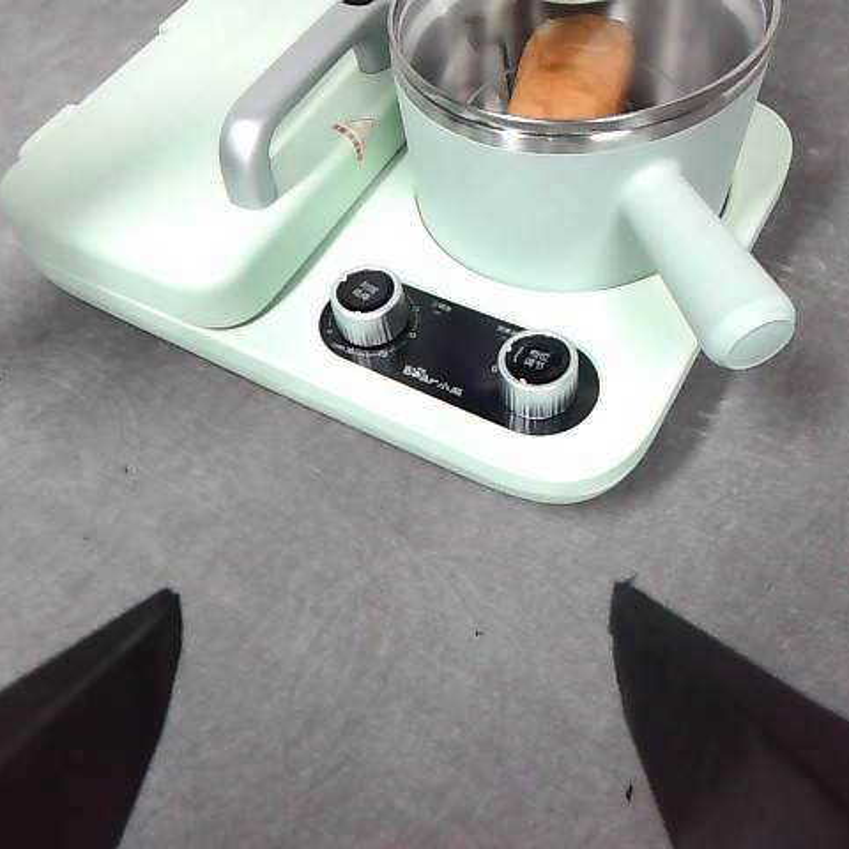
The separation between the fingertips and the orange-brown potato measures 27.2 cm.
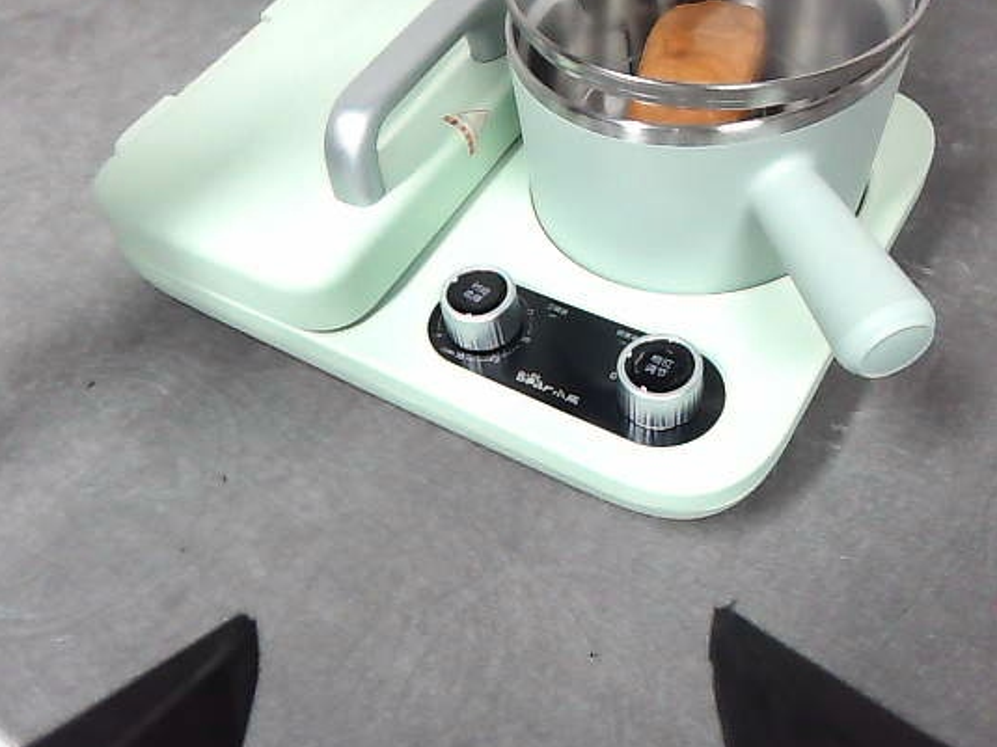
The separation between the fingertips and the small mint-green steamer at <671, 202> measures 24.2 cm.
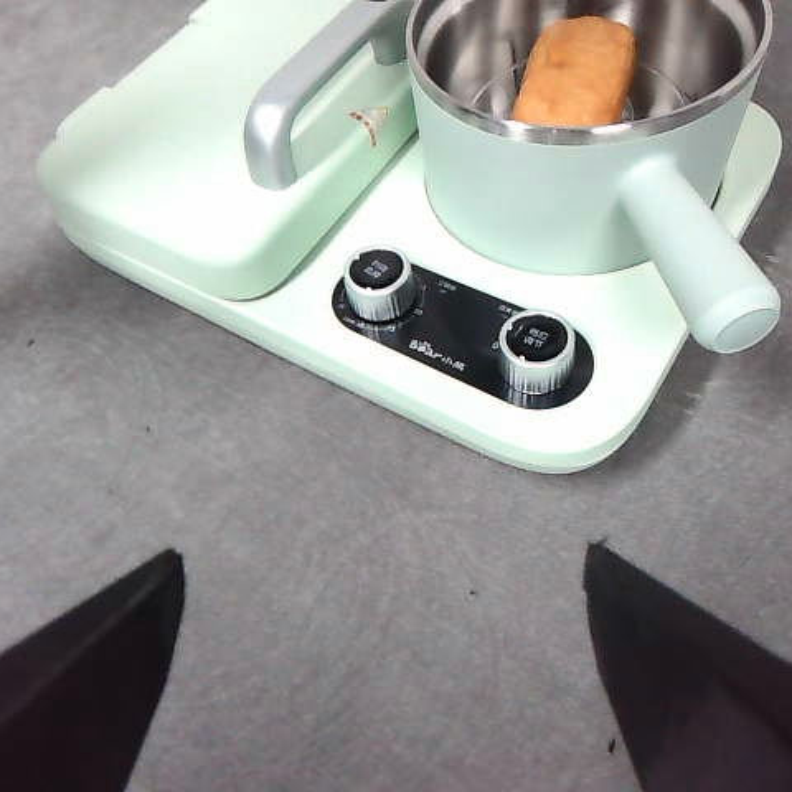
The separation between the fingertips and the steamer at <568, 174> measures 23.5 cm.
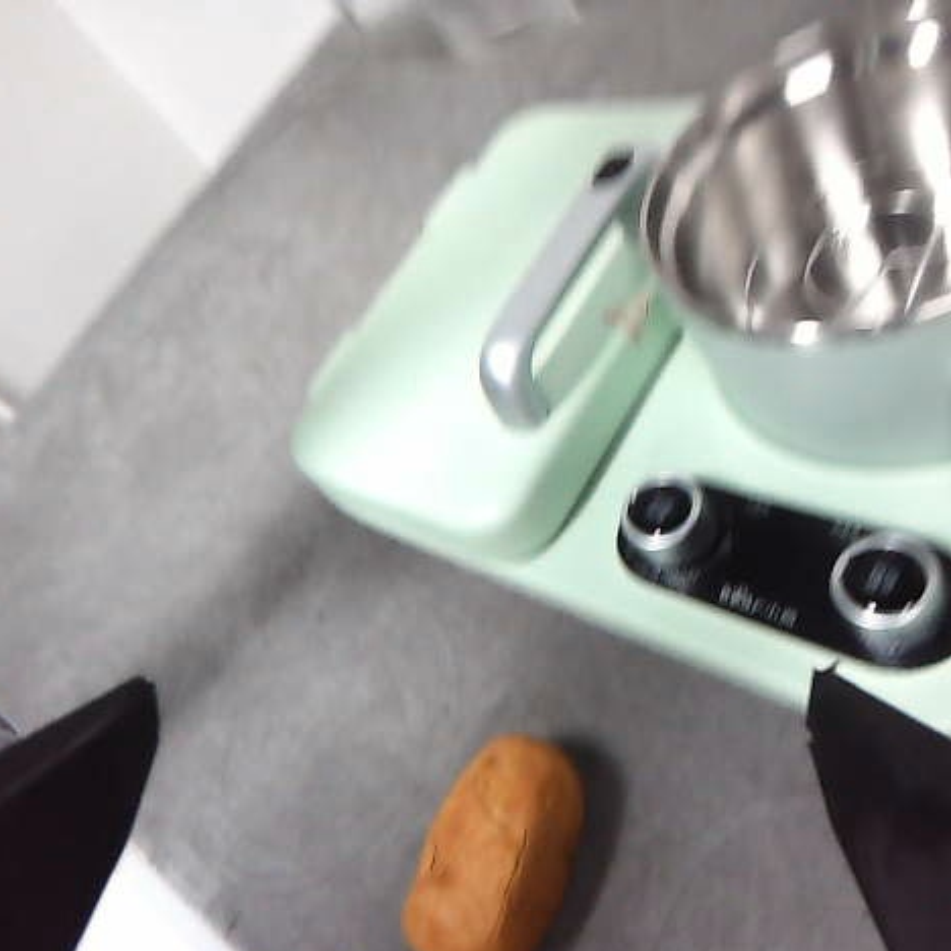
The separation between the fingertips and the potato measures 25.0 cm.
